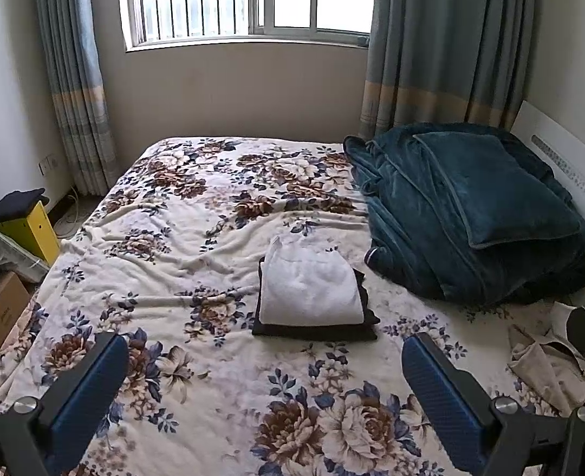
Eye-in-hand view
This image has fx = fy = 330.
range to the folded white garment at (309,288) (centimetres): 77.8
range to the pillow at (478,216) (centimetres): 78.9
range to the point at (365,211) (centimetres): 112.6
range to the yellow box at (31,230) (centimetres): 124.6
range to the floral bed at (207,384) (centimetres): 64.1
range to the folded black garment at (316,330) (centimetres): 76.8
